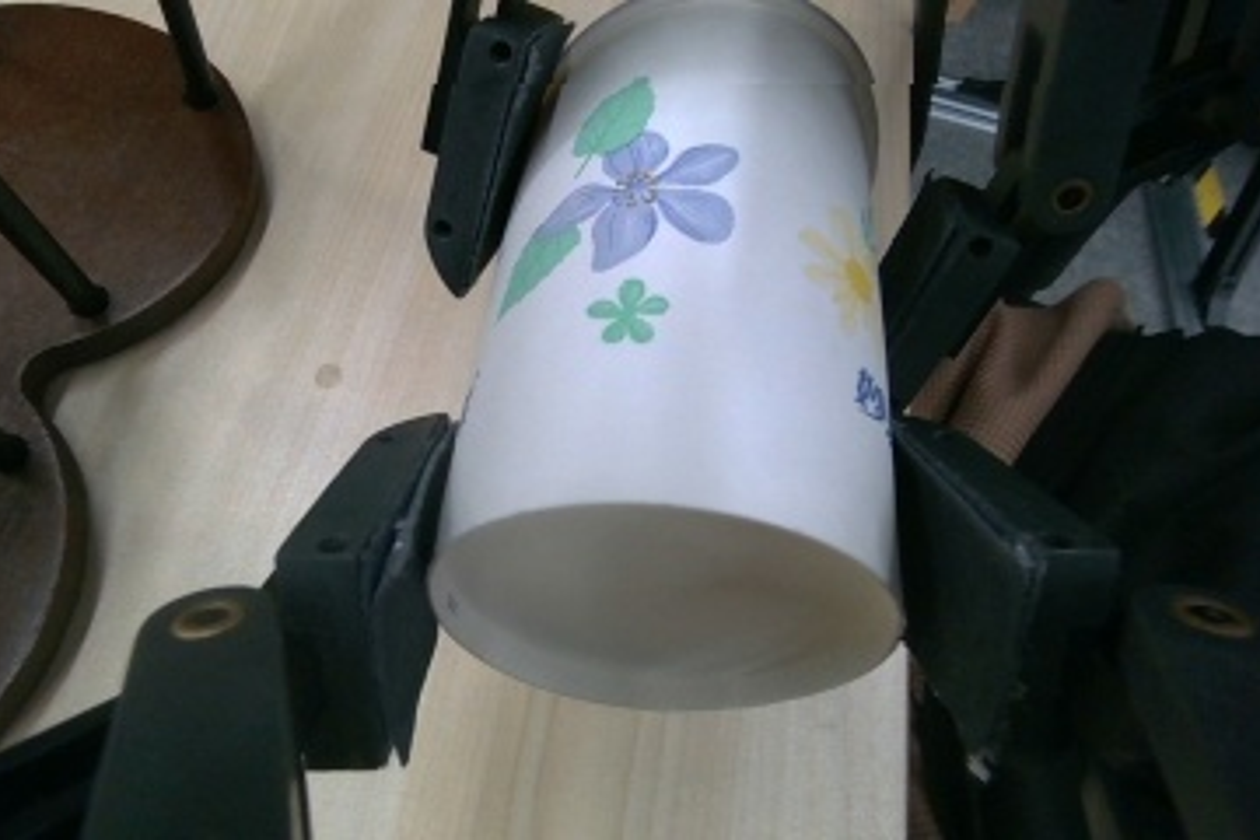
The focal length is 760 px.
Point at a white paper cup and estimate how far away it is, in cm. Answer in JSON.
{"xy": [663, 575], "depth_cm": 7.0}
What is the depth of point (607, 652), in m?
0.08
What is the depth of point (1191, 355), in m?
0.28
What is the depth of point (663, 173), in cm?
8.1
